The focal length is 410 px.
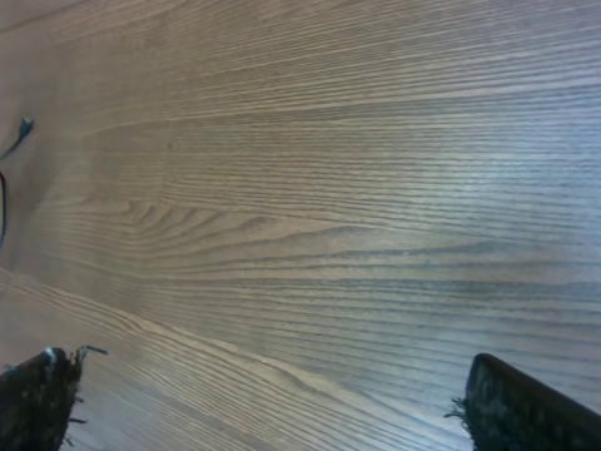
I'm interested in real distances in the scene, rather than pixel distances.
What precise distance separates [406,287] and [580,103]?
152mm

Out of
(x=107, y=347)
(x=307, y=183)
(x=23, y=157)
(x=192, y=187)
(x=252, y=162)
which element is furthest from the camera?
(x=23, y=157)

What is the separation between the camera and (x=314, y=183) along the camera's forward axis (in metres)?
0.328

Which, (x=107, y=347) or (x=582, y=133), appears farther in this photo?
(x=107, y=347)

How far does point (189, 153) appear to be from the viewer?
15.72 inches

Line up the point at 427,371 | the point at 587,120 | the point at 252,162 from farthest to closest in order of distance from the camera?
1. the point at 252,162
2. the point at 427,371
3. the point at 587,120

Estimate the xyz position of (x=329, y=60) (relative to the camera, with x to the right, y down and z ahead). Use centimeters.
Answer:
(2.3, -13.1, 32.4)

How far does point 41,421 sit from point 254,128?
0.309m

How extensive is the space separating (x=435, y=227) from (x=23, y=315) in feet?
1.899

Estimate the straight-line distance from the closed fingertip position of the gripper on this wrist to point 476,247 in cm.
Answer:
21.1

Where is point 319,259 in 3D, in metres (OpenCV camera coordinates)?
(0.015, 0.027, 0.324)

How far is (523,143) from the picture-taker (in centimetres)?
25.6

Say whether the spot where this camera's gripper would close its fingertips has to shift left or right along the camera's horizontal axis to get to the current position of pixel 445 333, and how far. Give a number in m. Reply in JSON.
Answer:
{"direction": "right", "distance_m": 0.102}

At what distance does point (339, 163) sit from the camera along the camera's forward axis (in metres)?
0.318

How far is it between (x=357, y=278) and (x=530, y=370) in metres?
0.121

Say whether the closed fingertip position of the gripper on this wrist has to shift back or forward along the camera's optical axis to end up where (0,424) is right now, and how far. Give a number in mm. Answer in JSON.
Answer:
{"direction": "back", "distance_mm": 29}

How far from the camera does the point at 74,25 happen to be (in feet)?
1.689

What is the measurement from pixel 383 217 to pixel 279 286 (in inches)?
4.14

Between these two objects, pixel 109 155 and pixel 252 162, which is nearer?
pixel 252 162

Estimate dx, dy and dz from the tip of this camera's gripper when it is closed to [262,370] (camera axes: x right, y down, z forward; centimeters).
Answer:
(-2.7, 9.0, 25.4)

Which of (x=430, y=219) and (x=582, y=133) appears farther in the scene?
(x=430, y=219)

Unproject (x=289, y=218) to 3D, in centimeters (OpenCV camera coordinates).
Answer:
(-0.9, -0.6, 33.9)

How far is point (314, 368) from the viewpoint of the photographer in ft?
1.060

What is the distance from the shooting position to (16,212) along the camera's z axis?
58.0 centimetres

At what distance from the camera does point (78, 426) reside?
1.587ft

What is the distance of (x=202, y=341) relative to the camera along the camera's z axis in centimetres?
38.4

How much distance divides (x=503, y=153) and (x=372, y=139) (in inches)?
3.47
